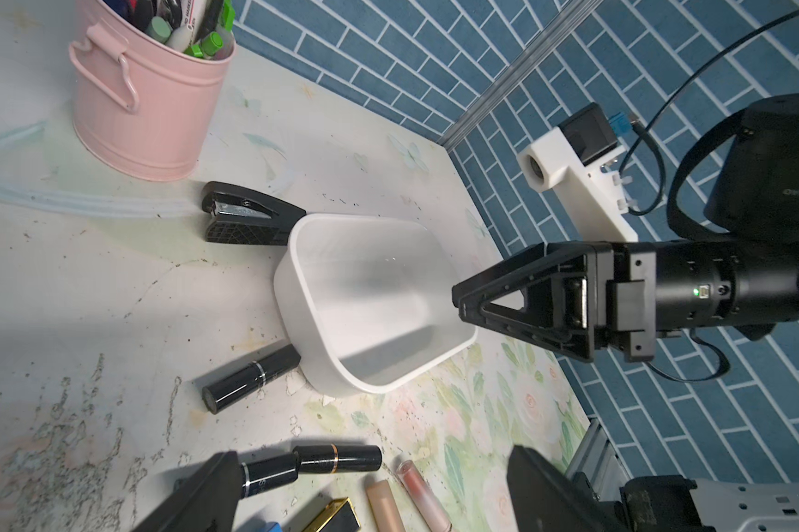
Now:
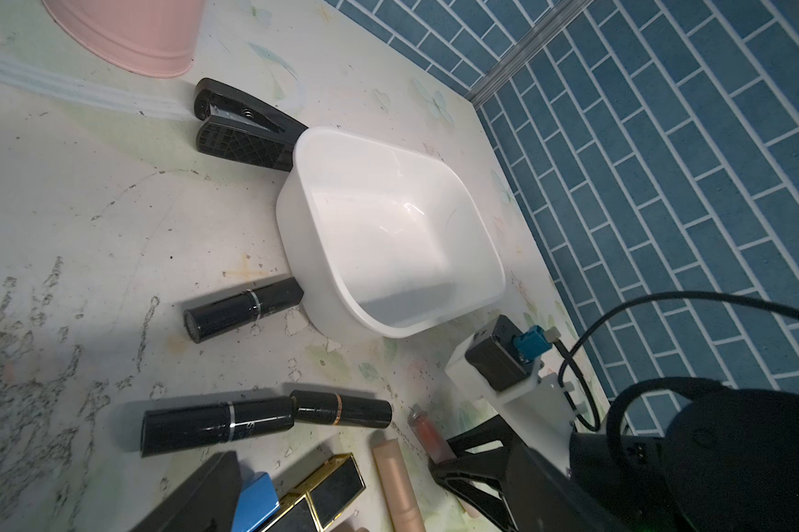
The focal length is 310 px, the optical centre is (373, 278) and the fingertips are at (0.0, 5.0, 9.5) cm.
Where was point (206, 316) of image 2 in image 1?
[221, 390]
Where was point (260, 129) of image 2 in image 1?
[258, 218]
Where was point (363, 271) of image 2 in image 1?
[351, 327]
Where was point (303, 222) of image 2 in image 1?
[297, 297]
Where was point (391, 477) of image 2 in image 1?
[384, 515]
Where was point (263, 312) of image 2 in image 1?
[268, 379]
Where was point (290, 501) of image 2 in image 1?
out of view
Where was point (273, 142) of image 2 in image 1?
[269, 227]
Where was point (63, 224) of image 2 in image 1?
[103, 325]
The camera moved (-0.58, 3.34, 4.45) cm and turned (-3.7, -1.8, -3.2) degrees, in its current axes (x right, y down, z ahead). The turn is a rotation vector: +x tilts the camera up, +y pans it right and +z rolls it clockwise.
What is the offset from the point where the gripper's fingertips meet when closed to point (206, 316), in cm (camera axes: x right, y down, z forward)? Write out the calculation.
In image 1: (221, 390)
Lens distortion: small, but non-square pixels can throw off triangulation
Depth ≈ 18.3 cm
Right of the camera ≈ -9.8 cm
Down from the camera ≈ 2.0 cm
Offset = (right, down, depth) - fingertips = (-9.8, 2.0, 18.3) - (0.0, 5.0, 9.5) = (-9.8, -3.0, 8.8) cm
Between the fingers? no
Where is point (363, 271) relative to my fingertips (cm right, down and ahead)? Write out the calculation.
In image 1: (351, 327)
Lens distortion: small, but non-square pixels can throw off triangulation
Depth ≈ 30.1 cm
Right of the camera = (x - centre x) · depth / focal length = (363 - 373) · 30.1 / 310 = -1.0 cm
Down from the camera = (y - centre y) · depth / focal length = (271 - 278) · 30.1 / 310 = -0.7 cm
Offset = (right, down, depth) - fingertips = (-1.0, -0.7, 30.1) - (0.0, 5.0, 9.5) = (-1.0, -5.7, 20.6) cm
Between the fingers? no
